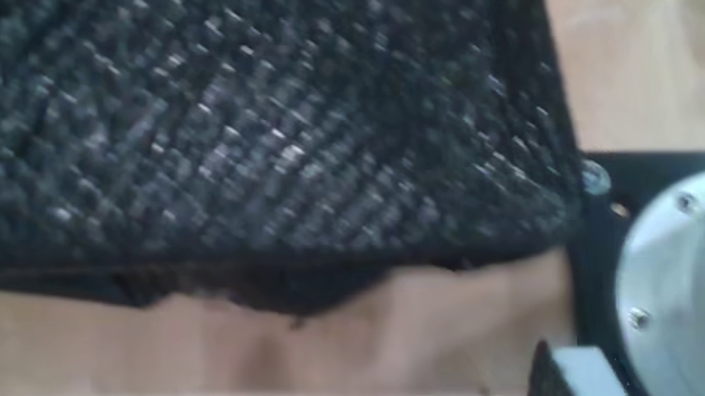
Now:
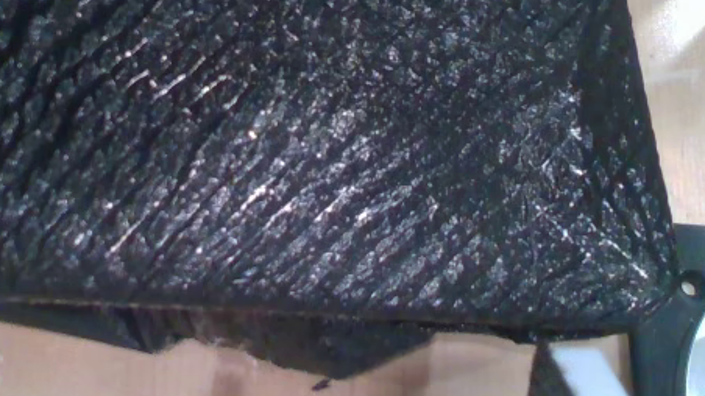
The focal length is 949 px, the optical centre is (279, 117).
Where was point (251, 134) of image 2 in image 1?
[204, 108]
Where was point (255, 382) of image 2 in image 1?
[238, 326]
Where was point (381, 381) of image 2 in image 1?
[347, 315]
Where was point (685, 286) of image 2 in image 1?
[615, 207]
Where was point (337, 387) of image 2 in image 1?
[310, 324]
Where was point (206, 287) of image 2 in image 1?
[179, 248]
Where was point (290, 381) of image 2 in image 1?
[269, 322]
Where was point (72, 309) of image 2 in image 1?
[64, 273]
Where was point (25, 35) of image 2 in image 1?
out of view
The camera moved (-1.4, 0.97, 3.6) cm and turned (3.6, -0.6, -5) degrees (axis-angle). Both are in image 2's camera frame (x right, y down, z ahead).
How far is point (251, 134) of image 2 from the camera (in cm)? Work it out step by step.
Same point in image 1: (204, 108)
Lens distortion: small
With the camera's turn undone = (204, 108) rotated by (-3.6, 0.6, 5) degrees = (212, 162)
Parallax in x = 212 - 251 = -39 px
Pixels from centre = 212 - 279 = -67 px
Depth = (focal length · move right - pixels from centre · move ahead) / parallax = (949 · (-1.4) - (-67) · 3.6) / (-39) = (-1328.6 - (-241.2)) / (-39) = -1087.4 / (-39) = 27.9 cm
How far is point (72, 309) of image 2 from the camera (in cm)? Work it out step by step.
Same point in image 1: (64, 273)
Lens distortion: small
With the camera's turn undone = (64, 273) rotated by (-3.6, 0.6, 5) degrees = (56, 315)
Parallax in x = 56 - 72 = -16 px
Pixels from centre = 56 - 279 = -223 px
Depth = (focal length · move right - pixels from centre · move ahead) / parallax = (949 · (-1.4) - (-223) · 3.6) / (-16) = (-1328.6 - (-802.8)) / (-16) = -525.8 / (-16) = 32.9 cm
